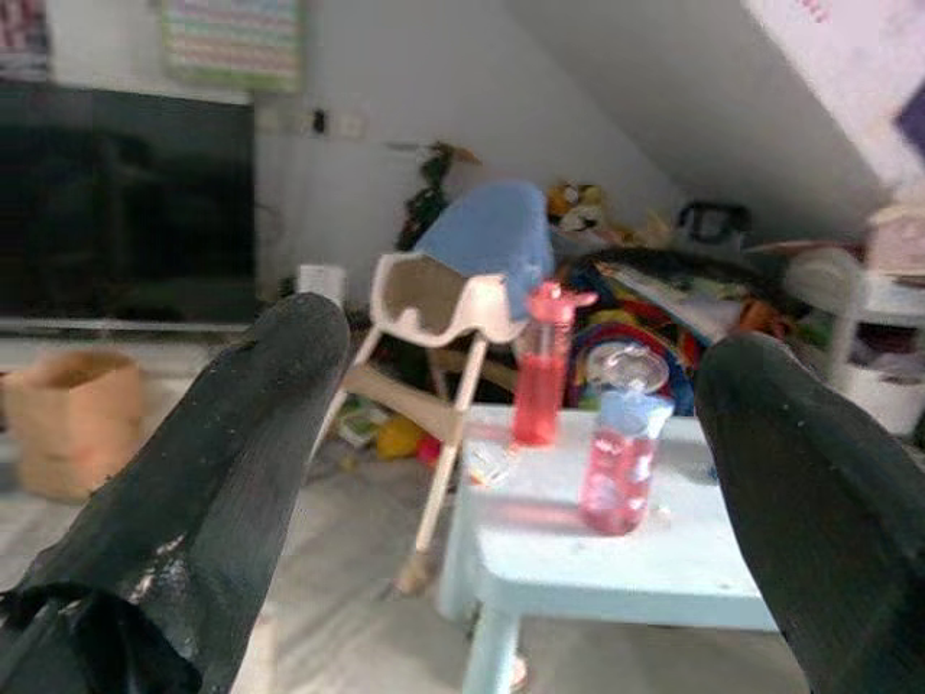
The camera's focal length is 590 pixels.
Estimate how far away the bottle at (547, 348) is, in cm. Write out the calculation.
Actual size: about 25.6 cm
Opposite edges: (520, 441), (564, 291)
Size in the image = sqrt((564 - 520)^2 + (441 - 291)^2) = 156 px
Depth = focal length * actual size / size in the image = 590 * 25.6 / 156 = 96.8 cm
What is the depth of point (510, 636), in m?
0.685
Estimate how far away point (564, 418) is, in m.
1.083
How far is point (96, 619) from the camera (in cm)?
8.2
